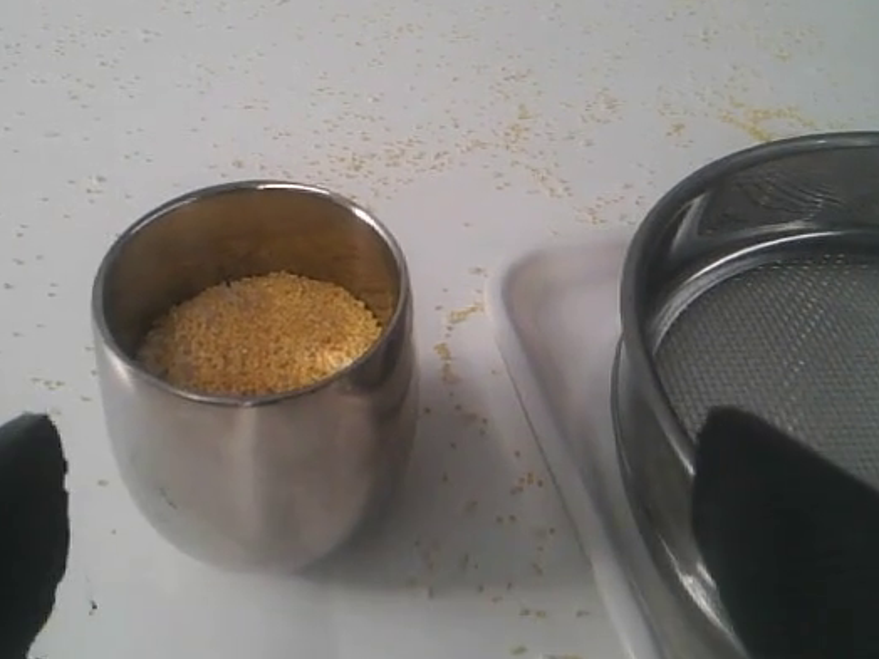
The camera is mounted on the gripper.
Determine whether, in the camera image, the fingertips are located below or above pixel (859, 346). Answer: below
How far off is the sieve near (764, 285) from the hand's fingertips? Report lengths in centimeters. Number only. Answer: 20.2
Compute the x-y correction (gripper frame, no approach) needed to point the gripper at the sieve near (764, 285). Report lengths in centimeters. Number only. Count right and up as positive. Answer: (12.9, -3.6)
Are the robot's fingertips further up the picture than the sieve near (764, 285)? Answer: no
